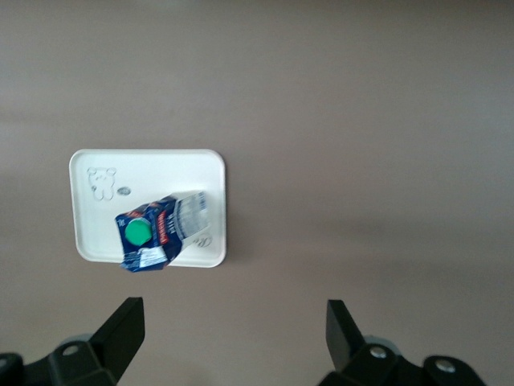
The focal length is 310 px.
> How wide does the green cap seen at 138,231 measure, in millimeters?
Around 35 millimeters
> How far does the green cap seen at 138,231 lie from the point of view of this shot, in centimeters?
Around 39.4 centimeters
